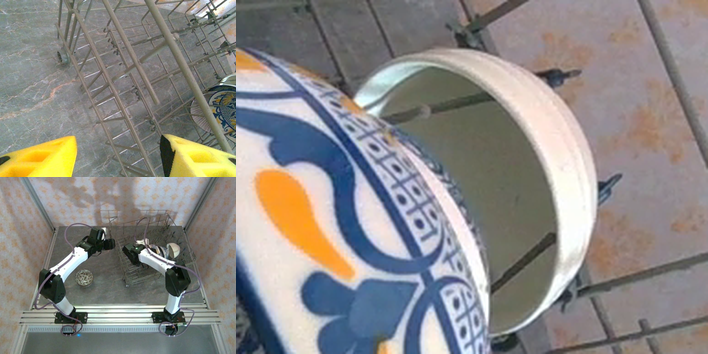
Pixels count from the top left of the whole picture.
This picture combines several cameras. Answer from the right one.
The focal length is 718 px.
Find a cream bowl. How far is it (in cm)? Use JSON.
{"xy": [508, 184], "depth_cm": 28.7}
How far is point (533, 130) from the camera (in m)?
0.241
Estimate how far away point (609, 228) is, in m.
0.513
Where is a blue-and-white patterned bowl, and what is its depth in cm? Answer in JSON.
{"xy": [307, 219], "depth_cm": 7.6}
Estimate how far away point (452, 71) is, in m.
0.271
